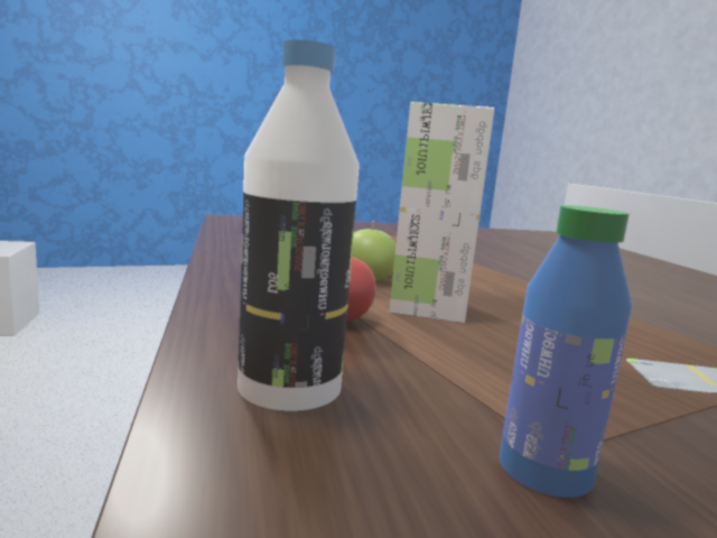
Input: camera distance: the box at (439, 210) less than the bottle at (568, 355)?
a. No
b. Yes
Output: a. No
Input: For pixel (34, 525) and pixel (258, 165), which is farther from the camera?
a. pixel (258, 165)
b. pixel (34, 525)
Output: b. pixel (34, 525)
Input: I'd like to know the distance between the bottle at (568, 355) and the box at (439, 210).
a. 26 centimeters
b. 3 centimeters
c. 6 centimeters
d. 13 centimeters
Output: a. 26 centimeters
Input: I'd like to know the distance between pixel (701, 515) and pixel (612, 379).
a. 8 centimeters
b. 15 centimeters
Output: a. 8 centimeters
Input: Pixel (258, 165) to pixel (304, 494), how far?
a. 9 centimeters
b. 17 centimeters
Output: b. 17 centimeters
